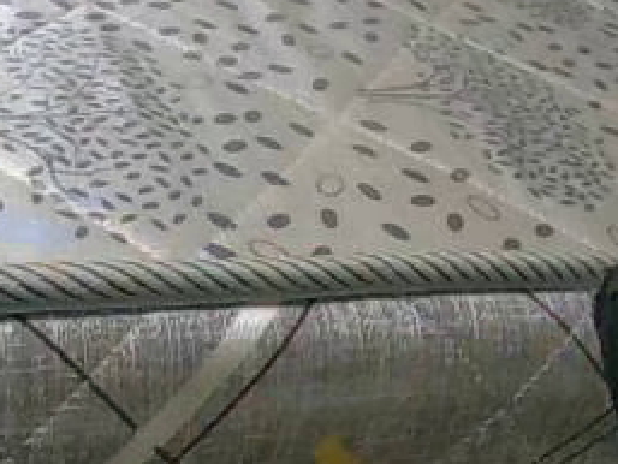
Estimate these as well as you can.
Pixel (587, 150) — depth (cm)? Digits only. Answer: 36.7
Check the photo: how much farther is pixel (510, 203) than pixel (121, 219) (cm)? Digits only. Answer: 6.7
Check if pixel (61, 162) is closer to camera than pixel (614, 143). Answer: Yes
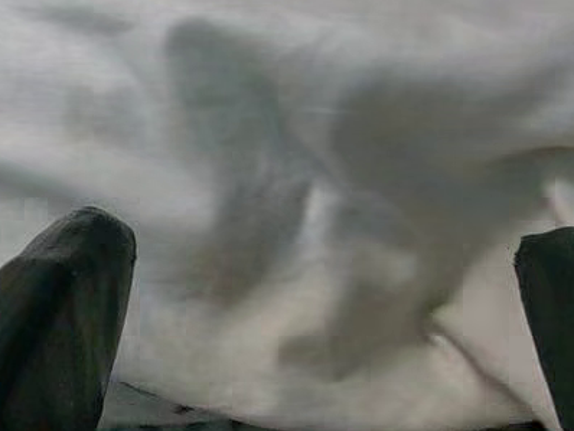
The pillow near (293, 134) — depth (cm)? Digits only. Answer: 14.2
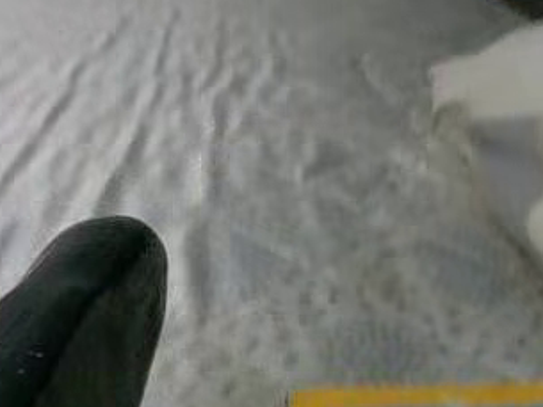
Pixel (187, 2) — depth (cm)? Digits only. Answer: 111.9
